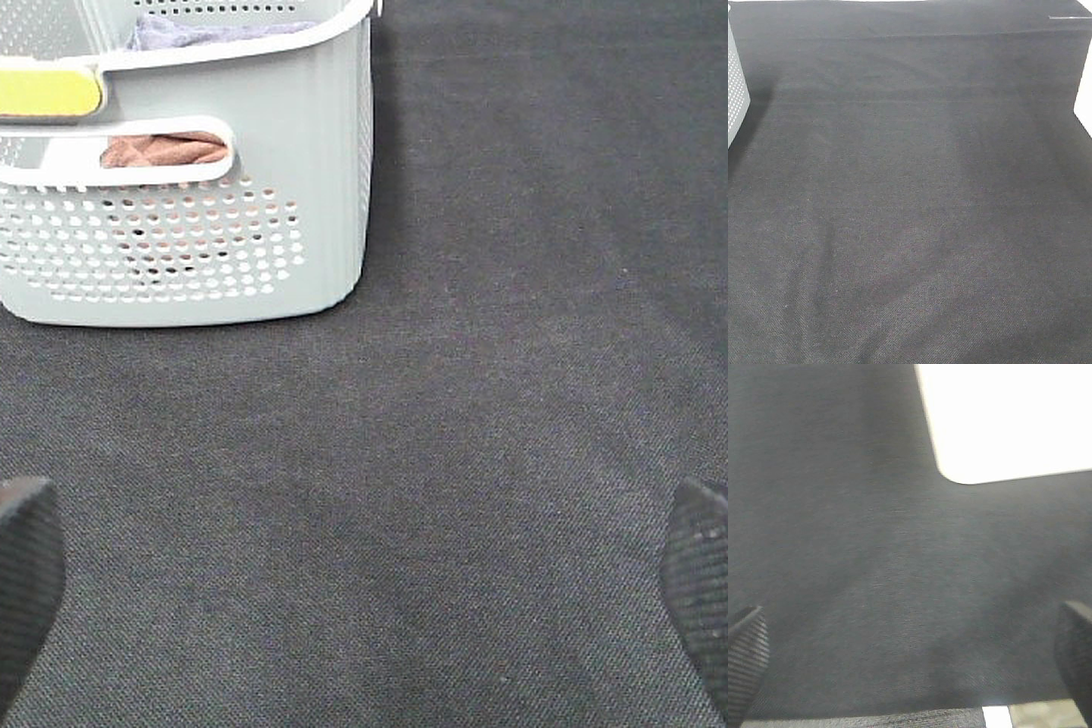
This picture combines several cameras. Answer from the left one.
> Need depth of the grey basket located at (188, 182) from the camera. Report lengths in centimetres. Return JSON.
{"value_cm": 36.0}
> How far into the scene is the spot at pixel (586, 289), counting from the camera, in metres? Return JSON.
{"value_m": 0.465}
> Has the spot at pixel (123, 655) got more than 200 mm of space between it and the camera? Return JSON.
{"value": true}
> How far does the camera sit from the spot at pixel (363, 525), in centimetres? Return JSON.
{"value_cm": 37.9}
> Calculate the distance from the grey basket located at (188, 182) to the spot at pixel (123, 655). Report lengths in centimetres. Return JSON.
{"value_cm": 21.9}
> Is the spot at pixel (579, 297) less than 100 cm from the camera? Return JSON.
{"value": true}
